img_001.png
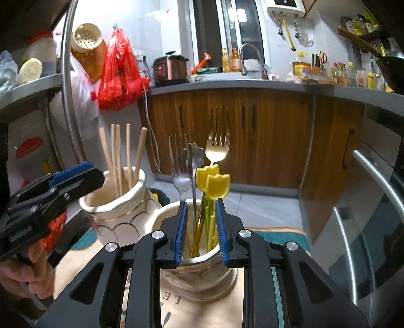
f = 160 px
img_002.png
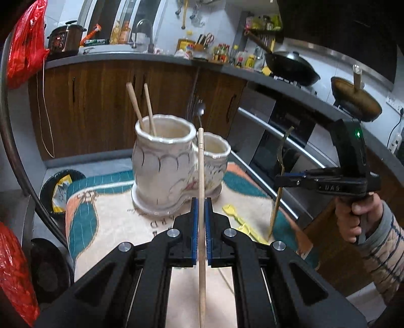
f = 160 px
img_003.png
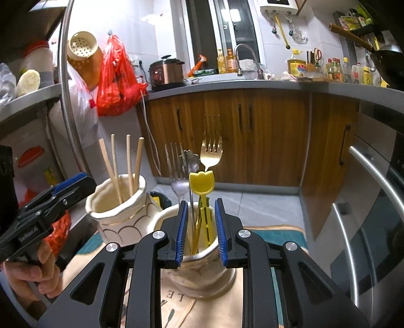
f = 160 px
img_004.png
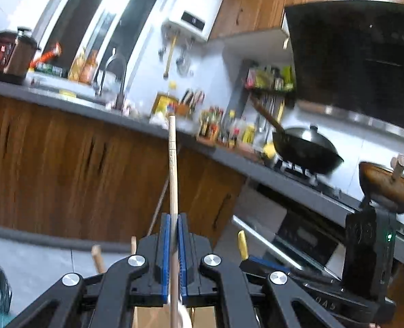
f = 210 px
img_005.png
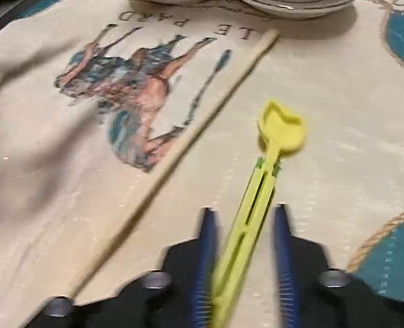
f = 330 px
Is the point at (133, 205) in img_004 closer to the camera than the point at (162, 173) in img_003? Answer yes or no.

yes

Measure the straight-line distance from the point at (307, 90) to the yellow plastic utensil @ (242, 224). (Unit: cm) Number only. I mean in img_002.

108.1

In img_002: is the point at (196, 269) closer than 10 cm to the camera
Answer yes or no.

no

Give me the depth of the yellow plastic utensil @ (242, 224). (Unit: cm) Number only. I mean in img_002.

28.2

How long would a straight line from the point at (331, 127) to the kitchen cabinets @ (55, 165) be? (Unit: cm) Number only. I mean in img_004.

143.6

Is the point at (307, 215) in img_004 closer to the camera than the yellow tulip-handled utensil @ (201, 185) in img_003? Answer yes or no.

no

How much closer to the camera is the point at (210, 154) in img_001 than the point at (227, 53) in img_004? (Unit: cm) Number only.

127.8

